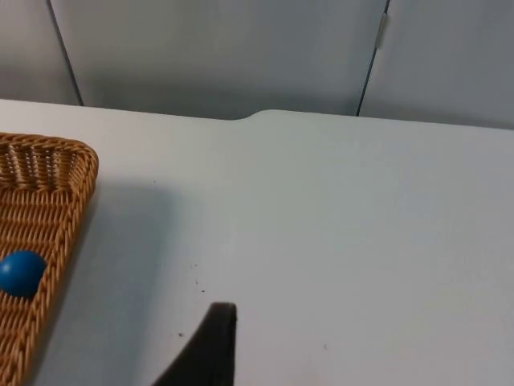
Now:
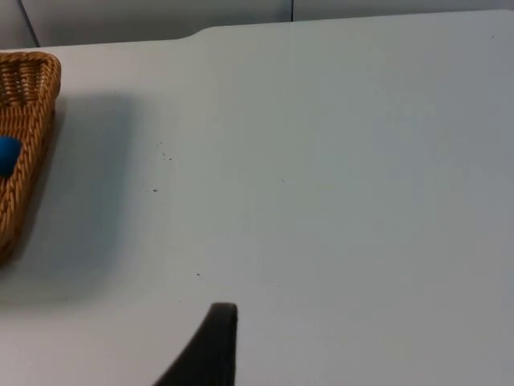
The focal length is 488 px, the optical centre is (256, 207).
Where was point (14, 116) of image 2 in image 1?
[39, 204]
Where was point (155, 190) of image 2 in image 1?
[180, 333]
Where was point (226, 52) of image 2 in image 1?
[280, 147]
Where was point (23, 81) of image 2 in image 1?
[55, 167]
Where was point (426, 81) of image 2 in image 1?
[502, 229]
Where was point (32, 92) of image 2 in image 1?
[64, 179]
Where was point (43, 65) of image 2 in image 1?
[79, 158]
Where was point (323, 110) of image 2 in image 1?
[381, 250]
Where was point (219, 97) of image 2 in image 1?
[266, 210]
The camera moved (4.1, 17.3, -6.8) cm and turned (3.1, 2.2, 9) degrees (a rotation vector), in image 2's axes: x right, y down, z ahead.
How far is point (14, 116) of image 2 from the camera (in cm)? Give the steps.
In image 1: (39, 204)
Lens distortion: small
Corrected for the turn = (39, 204) rotated by (-3.1, -2.2, -9) degrees = (20, 267)
Shift in y = 267 - 116 = 151 px
Pixels from centre = 267 - 207 = 60 px
Depth = (focal length * move down - pixels from centre * move ahead) / shift = (488 * 17.3 - 60 * (-6.8)) / 151 = (8442.4 - (-408)) / 151 = 8850.4 / 151 = 58.6 cm
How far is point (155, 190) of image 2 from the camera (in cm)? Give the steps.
In image 1: (180, 333)
Lens distortion: small
Corrected for the turn = (180, 333) rotated by (-3.1, -2.2, -9) degrees = (183, 374)
Shift in y = 374 - 190 = 184 px
Pixels from centre = 374 - 207 = 167 px
Depth = (focal length * move down - pixels from centre * move ahead) / shift = (488 * 17.3 - 167 * (-6.8)) / 184 = (8442.4 - (-1135.6)) / 184 = 9578 / 184 = 52.1 cm
